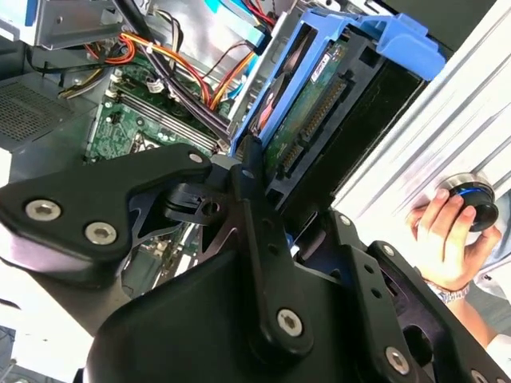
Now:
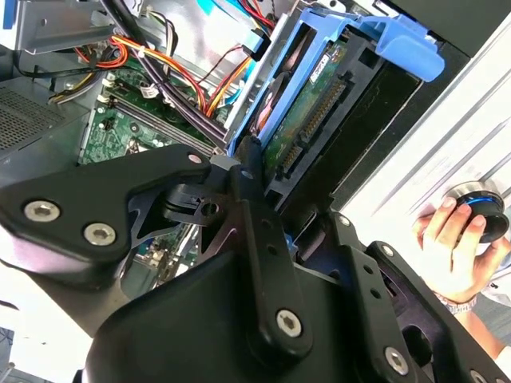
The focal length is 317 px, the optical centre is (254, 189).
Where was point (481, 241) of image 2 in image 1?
[471, 230]
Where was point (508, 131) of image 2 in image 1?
[497, 124]
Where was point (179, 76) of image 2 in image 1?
[183, 72]
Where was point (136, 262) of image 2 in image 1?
[141, 251]
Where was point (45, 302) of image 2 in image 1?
on the gripper
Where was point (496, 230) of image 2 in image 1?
[484, 219]
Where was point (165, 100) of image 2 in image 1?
[170, 95]
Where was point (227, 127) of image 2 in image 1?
[230, 118]
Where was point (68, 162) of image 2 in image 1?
[75, 155]
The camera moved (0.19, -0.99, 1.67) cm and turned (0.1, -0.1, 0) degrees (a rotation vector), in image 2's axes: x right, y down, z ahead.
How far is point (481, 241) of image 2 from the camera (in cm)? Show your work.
Same point in image 1: (471, 230)
Lens distortion: small
With the camera's turn undone = (471, 230) rotated by (-0.1, 0.1, 0) degrees = (472, 231)
Parallax in y = 231 - 241 = -10 px
Pixels from centre = 231 - 189 = 42 px
Depth = (focal length * move down - pixels from centre * move ahead) / parallax = (317 * (-0.99) - 42 * 1.67) / (-10) = (-313.83 - 70.14) / (-10) = -383.97 / (-10) = 38.4 cm
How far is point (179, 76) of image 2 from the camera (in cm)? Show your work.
Same point in image 1: (183, 72)
Lens distortion: small
With the camera's turn undone = (183, 72) rotated by (-0.1, 0.1, 0) degrees = (184, 73)
Parallax in x = 184 - 179 = 5 px, too small to triangulate
Estimated depth ~ 36.5 cm
